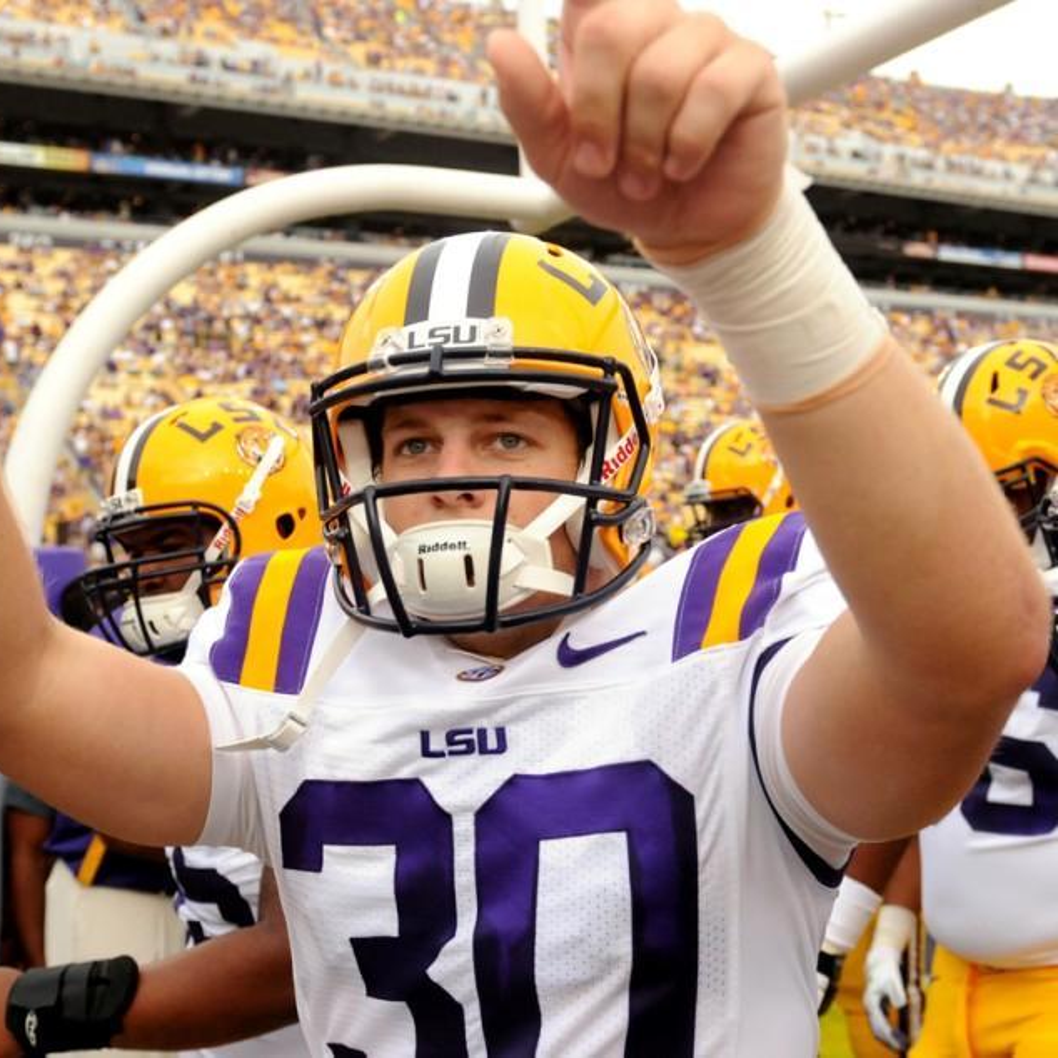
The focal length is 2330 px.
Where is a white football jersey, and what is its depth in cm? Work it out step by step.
Location: (538, 815)
Opposite edges: (217, 790), (848, 840)
Apparent size = √((848 − 217)² + (840 − 790)²) = 633 px
Physical size ≈ 48.8 cm
Distance = focal length × physical size ÷ apparent size = 2330 × 48.8 ÷ 633 = 179.6 cm
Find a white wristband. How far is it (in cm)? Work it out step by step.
Location: (785, 307)
Opposite edges: (745, 242), (833, 389)
Apparent size = √((833 − 745)² + (389 − 242)²) = 171 px
Physical size ≈ 10.9 cm
Distance = focal length × physical size ÷ apparent size = 2330 × 10.9 ÷ 171 = 148.5 cm
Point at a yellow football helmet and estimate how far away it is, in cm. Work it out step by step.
Location: (494, 356)
Opposite edges: (444, 633), (528, 236)
Apparent size = √((528 − 444)² + (633 − 236)²) = 406 px
Physical size ≈ 33.3 cm
Distance = focal length × physical size ÷ apparent size = 2330 × 33.3 ÷ 406 = 191.1 cm
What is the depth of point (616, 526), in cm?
191.4
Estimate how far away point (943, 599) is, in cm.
148.3
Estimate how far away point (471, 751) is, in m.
1.827
